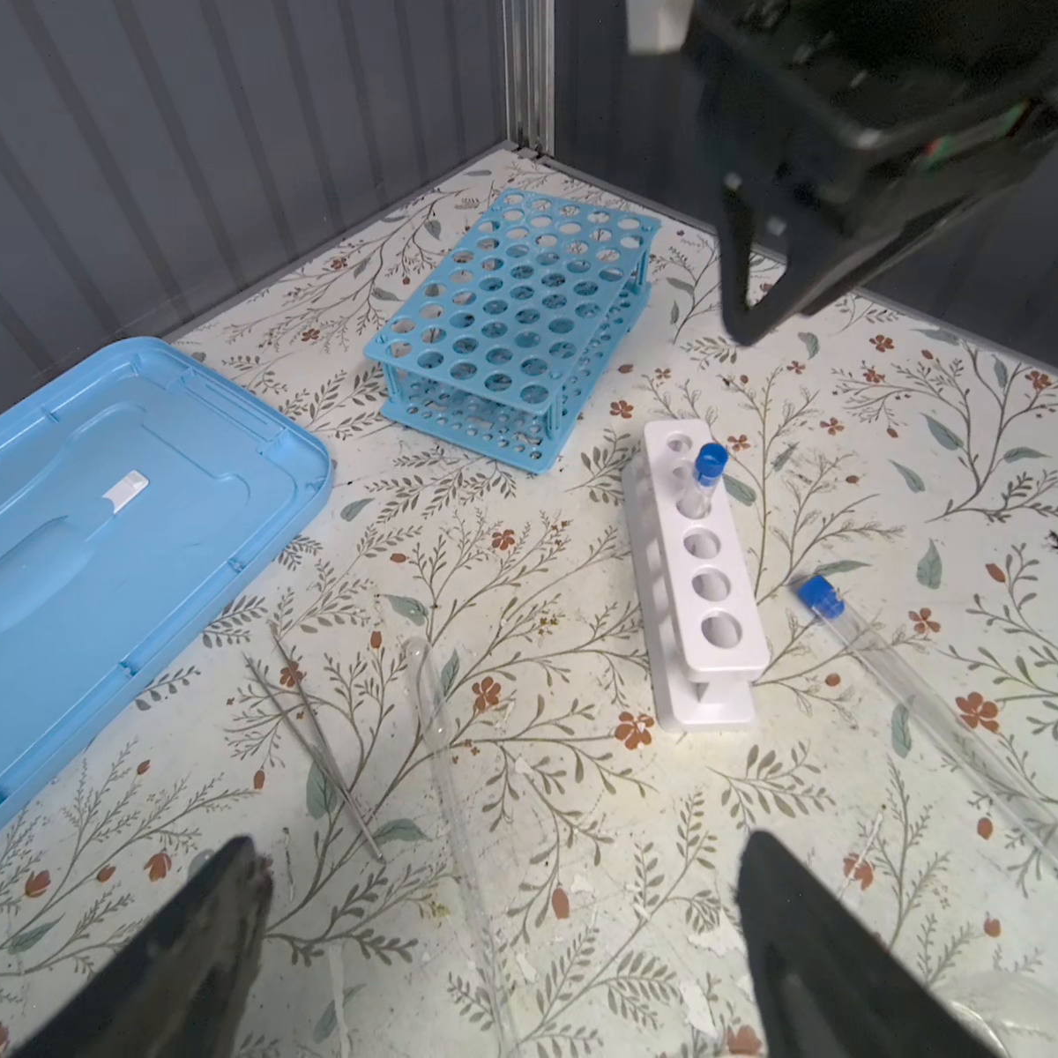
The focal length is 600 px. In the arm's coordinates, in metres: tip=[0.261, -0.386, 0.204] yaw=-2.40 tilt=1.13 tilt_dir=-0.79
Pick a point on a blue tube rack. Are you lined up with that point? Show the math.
Blue tube rack: at (493, 350)
Spot straight below the gripper: (527, 964)
Gap right in the picture: about -0.007 m
Gap up in the picture: about 0.290 m
Picture right, in the arm's axes = (cos(yaw), sin(yaw)) = (cos(-2.40), sin(-2.40)) = (-0.737, -0.675)
Picture up, in the arm's axes = (-sin(yaw), cos(yaw)) = (0.675, -0.737)
Move = gap right * picture right + gap up * picture up = -0.007 * (-0.737, -0.675) + 0.290 * (0.675, -0.737) = (0.201, -0.209) m
Goal = tip + move = (0.261, -0.386) + (0.201, -0.209) = (0.462, -0.595) m
Distance to move = sqrt(0.201^2 + (-0.209)^2) = 0.290 m
Lined up (within 0.02 m)? 0.290 >= 0.02, so no
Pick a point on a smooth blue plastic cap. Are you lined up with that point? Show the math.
Smooth blue plastic cap: at (816, 592)
Spot straight below the gripper: (527, 964)
Gap right in the picture: about 0.158 m
Gap up in the picture: about 0.148 m
Picture right, in the arm's axes = (cos(yaw), sin(yaw)) = (cos(-2.40), sin(-2.40)) = (-0.737, -0.675)
Picture up, in the arm's axes = (-sin(yaw), cos(yaw)) = (0.675, -0.737)
Move = gap right * picture right + gap up * picture up = 0.158 * (-0.737, -0.675) + 0.148 * (0.675, -0.737) = (-0.017, -0.216) m
Goal = tip + move = (0.261, -0.386) + (-0.017, -0.216) = (0.244, -0.602) m
Distance to move = sqrt((-0.017)^2 + (-0.216)^2) = 0.217 m
Lined up (within 0.02 m)? 0.217 >= 0.02, so no
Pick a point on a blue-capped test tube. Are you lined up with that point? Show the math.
Blue-capped test tube: at (711, 460)
Spot straight below the gripper: (527, 964)
Gap right in the picture: about 0.093 m
Gap up in the picture: about 0.170 m
Picture right, in the arm's axes = (cos(yaw), sin(yaw)) = (cos(-2.40), sin(-2.40)) = (-0.737, -0.675)
Picture up, in the arm's axes = (-sin(yaw), cos(yaw)) = (0.675, -0.737)
Move = gap right * picture right + gap up * picture up = 0.093 * (-0.737, -0.675) + 0.170 * (0.675, -0.737) = (0.046, -0.188) m
Goal = tip + move = (0.261, -0.386) + (0.046, -0.188) = (0.307, -0.574) m
Distance to move = sqrt(0.046^2 + (-0.188)^2) = 0.194 m
Lined up (within 0.02 m)? 0.194 >= 0.02, so no
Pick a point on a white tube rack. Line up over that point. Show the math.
White tube rack: at (711, 655)
Spot straight below the gripper: (527, 964)
Gap right in the picture: about 0.086 m
Gap up in the picture: about 0.099 m
Picture right, in the arm's axes = (cos(yaw), sin(yaw)) = (cos(-2.40), sin(-2.40)) = (-0.737, -0.675)
Picture up, in the arm's axes = (-sin(yaw), cos(yaw)) = (0.675, -0.737)
Move = gap right * picture right + gap up * picture up = 0.086 * (-0.737, -0.675) + 0.099 * (0.675, -0.737) = (0.003, -0.131) m
Goal = tip + move = (0.261, -0.386) + (0.003, -0.131) = (0.264, -0.517) m
Distance to move = sqrt(0.003^2 + (-0.131)^2) = 0.131 m
Lined up already (within 0.02 m)? 0.131 >= 0.02, so no
